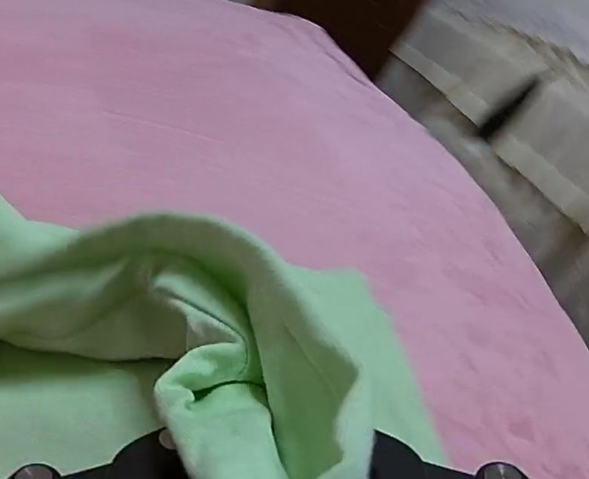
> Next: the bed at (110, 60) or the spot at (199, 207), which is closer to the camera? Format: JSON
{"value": "spot at (199, 207)"}
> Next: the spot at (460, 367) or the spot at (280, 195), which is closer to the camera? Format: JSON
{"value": "spot at (460, 367)"}
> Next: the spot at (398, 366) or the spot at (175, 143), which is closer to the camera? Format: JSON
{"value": "spot at (398, 366)"}
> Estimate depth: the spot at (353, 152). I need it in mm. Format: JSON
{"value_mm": 598}
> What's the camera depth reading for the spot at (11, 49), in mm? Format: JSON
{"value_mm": 480}
